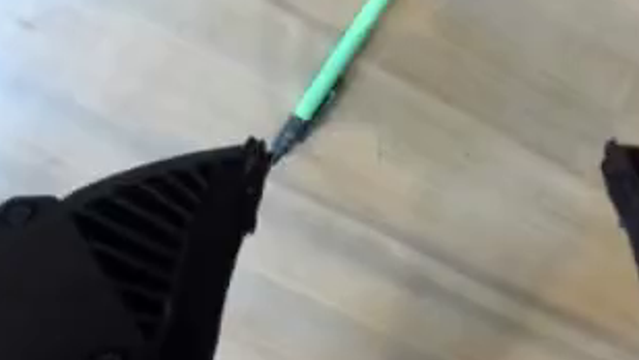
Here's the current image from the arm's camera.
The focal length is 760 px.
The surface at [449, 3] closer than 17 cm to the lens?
no
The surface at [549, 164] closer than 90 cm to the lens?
yes
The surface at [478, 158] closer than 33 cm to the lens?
no
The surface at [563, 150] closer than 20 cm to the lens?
no
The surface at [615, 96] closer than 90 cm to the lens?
yes
